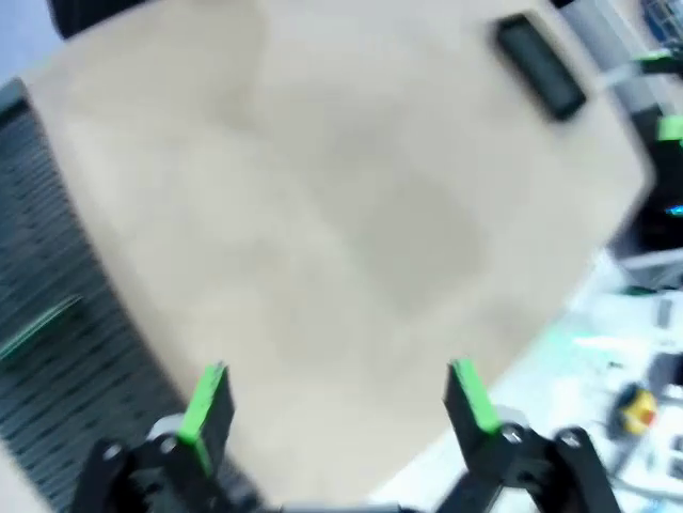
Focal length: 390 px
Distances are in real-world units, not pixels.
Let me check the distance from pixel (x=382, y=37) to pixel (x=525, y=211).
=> 11.2 inches
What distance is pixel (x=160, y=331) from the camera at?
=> 11.9 inches
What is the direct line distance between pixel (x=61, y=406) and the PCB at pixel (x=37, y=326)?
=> 2.7 inches
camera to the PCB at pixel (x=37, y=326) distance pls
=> 9.7 inches
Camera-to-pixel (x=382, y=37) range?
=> 16.8 inches
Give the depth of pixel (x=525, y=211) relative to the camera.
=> 18.0 inches
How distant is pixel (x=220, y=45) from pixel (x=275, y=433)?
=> 15.6 inches
